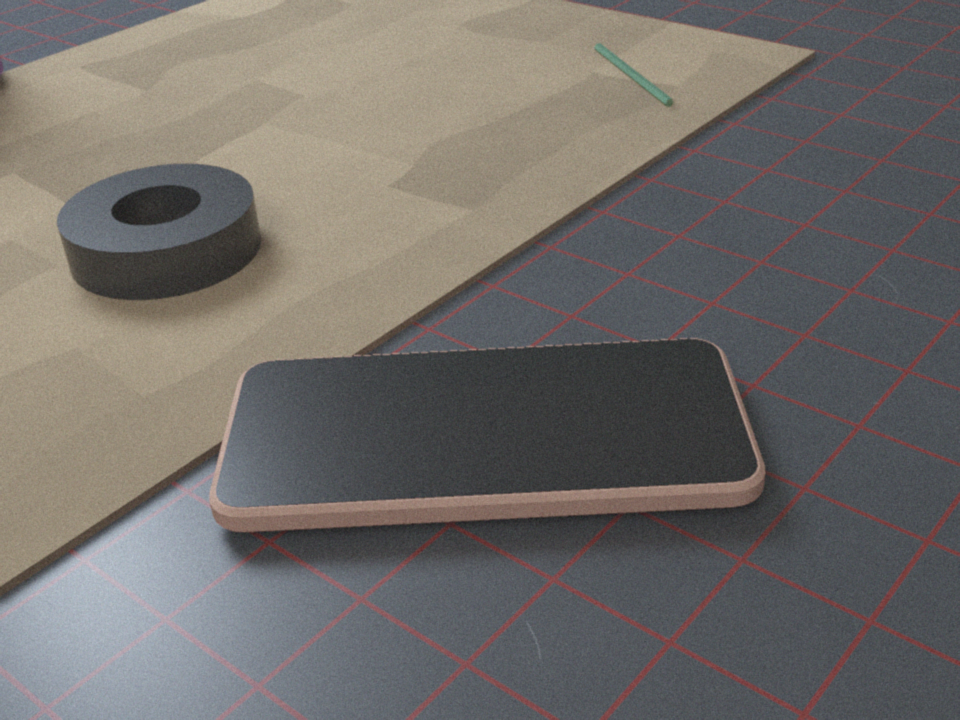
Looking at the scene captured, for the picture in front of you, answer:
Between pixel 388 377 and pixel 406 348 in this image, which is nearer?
pixel 388 377

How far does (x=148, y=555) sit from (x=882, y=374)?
218 mm

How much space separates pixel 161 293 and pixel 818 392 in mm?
220

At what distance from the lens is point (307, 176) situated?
0.48m

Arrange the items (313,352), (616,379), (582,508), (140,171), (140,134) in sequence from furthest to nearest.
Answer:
(140,134) > (140,171) > (313,352) > (616,379) > (582,508)

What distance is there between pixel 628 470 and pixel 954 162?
0.25 metres

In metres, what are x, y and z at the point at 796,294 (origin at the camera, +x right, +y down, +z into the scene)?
(0.106, -0.022, 0.390)

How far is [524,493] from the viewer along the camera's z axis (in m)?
0.30

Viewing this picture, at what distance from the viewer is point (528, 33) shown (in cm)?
60.8

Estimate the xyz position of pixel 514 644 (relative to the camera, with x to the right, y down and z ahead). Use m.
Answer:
(0.008, 0.066, 0.270)

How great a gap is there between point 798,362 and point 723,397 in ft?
0.14

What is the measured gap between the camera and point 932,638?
0.873ft

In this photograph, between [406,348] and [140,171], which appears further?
[140,171]

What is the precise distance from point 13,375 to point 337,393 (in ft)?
0.36

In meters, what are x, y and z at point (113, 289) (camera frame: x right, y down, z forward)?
(-0.126, -0.024, 0.401)

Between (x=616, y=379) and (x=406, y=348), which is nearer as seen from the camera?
(x=616, y=379)

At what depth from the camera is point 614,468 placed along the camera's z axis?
0.996ft

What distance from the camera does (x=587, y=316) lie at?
1.264 feet

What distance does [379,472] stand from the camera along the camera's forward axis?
1.006ft

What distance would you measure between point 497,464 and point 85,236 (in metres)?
0.18

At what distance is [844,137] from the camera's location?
1.611ft

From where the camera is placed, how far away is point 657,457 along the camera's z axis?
0.31 m

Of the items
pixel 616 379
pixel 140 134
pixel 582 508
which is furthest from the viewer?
pixel 140 134
